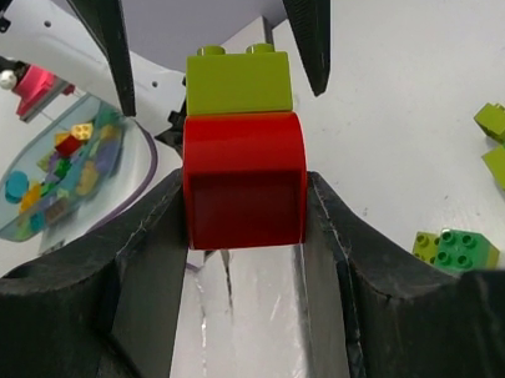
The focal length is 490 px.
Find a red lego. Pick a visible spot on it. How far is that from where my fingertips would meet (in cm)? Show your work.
Where the fingertips would meet: pixel (248, 179), depth ≈ 14.9 cm
Red lego: pixel (243, 159), depth ≈ 12.6 cm
Forward = object depth - fingertip depth = 12.6 - 14.9 = -2.3 cm
Right of the fingertips ≈ 0.0 cm
Down from the fingertips ≈ -0.8 cm
Straight-line distance = √(forward² + right² + down²) = √((-2.3)² + 0.0² + (-0.8)²) = 2.4 cm
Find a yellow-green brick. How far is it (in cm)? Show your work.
Position in the image: (226, 84)
Edge pixels: (186, 81), (288, 77)
Span in the image = √((288 - 186)² + (81 - 77)²) = 102 px
True span ≈ 3.0 cm
Distance = focal length · true span / span in the image = 490 · 3.0 / 102 = 14.4 cm
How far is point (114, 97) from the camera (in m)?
0.52
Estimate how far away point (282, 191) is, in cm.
12.8
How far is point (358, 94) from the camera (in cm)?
58.7
